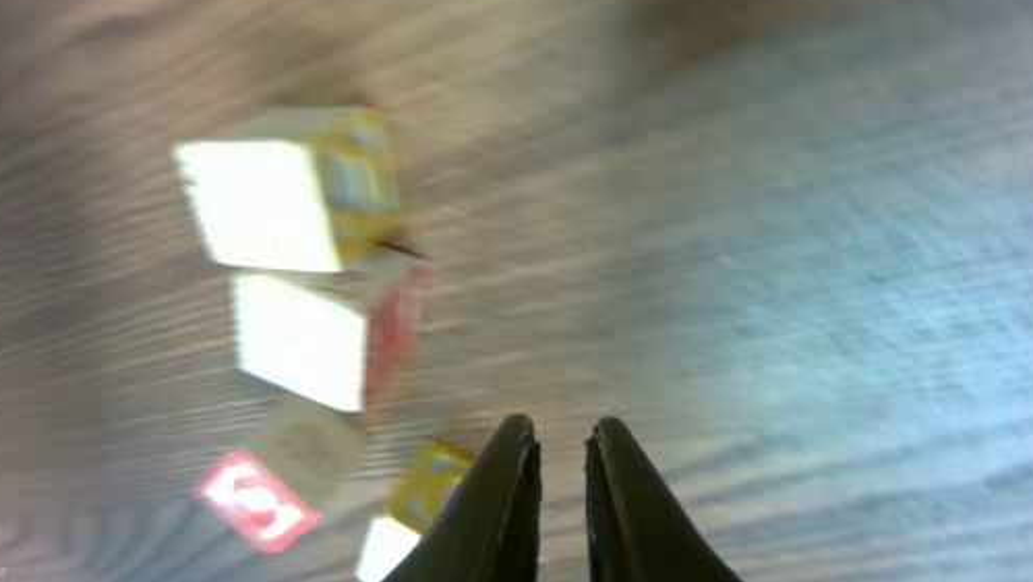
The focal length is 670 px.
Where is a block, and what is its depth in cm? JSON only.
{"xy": [286, 177], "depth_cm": 13.7}
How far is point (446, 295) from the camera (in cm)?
17.5
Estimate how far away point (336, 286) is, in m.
0.153
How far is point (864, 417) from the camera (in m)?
0.151
